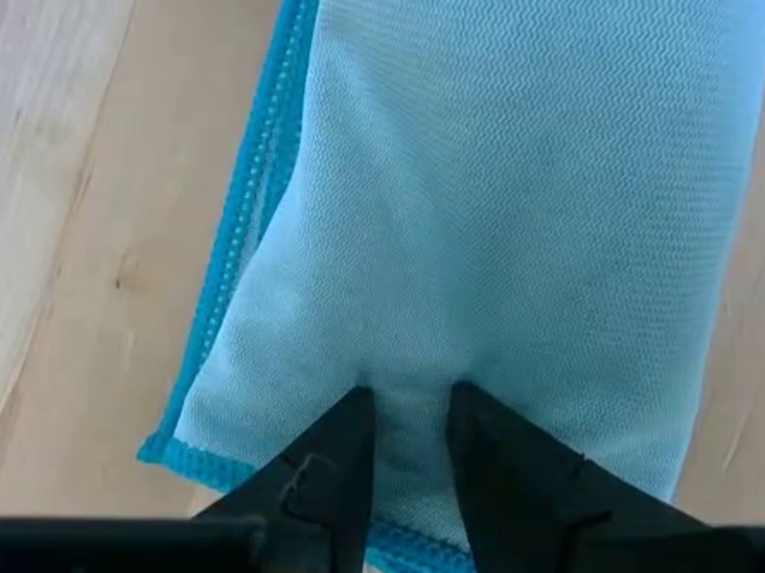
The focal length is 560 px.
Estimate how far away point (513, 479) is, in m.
0.073
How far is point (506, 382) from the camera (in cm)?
10.3
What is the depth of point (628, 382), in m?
0.100
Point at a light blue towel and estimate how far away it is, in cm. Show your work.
Pixel: (501, 224)
Edge pixels: (221, 215), (712, 323)
Size in pixels = √((712 − 221)² + (323 − 215)²) = 503 px
Real size ≈ 9.2 cm
Distance = focal length × real size ÷ size in pixels = 560 × 9.2 ÷ 503 = 10.2 cm
